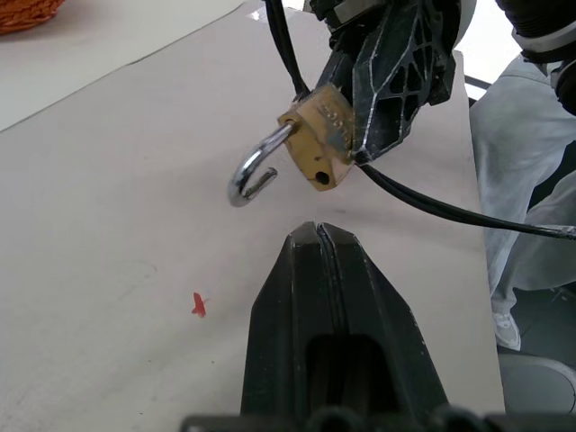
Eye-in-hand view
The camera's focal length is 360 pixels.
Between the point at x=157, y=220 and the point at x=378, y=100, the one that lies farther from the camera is the point at x=157, y=220.
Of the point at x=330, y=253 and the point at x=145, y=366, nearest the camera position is the point at x=330, y=253.
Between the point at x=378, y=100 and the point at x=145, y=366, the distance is 15.3 cm.
